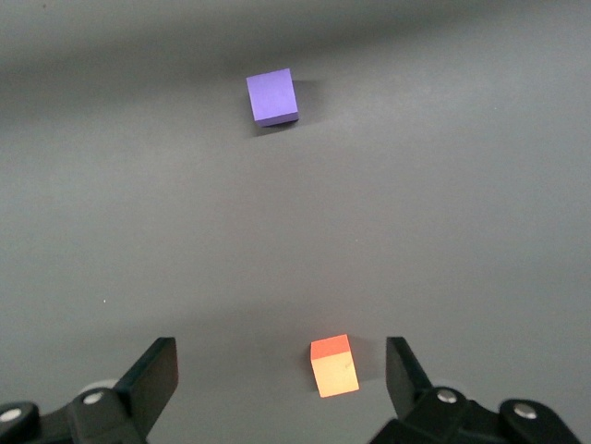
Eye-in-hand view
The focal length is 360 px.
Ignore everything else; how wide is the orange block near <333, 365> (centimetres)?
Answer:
I'd put it at 6.5 cm.
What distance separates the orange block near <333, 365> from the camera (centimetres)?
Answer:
About 54.2 cm from the camera.
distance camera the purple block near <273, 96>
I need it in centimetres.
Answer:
Depth: 50.0 cm.
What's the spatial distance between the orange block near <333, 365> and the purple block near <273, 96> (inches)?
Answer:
About 16.0 in, straight-line.
